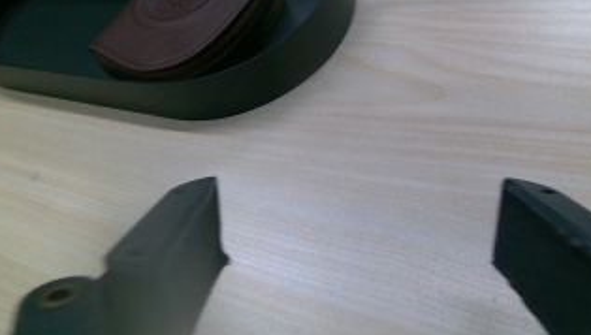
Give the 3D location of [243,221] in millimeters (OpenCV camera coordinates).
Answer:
(-22, 24, 181)

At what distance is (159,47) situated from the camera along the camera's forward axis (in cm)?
21.4

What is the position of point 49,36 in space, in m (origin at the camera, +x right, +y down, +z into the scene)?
(-0.178, -0.095, 0.309)

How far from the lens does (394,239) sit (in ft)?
0.512

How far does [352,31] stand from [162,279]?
18.5 cm

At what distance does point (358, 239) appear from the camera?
160 millimetres

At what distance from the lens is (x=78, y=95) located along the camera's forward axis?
24.7cm

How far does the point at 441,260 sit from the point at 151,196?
0.137m

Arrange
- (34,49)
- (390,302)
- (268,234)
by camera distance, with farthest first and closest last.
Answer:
(34,49)
(268,234)
(390,302)

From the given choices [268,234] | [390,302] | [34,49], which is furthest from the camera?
[34,49]

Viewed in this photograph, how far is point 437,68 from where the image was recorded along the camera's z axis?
191 millimetres

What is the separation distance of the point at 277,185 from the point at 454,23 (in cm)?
12.1

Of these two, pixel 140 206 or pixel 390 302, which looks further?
pixel 140 206

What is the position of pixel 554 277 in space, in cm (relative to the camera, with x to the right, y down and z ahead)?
(4.9, 2.1, 7.4)

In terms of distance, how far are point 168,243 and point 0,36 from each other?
348 mm

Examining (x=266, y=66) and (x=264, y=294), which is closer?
(x=264, y=294)

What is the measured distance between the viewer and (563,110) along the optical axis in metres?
0.162

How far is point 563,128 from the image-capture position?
158 millimetres

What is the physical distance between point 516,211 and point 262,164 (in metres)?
0.125

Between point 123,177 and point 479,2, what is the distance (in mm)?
203

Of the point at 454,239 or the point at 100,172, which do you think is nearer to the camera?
the point at 454,239

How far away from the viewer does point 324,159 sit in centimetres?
18.5

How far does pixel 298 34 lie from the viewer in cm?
19.1
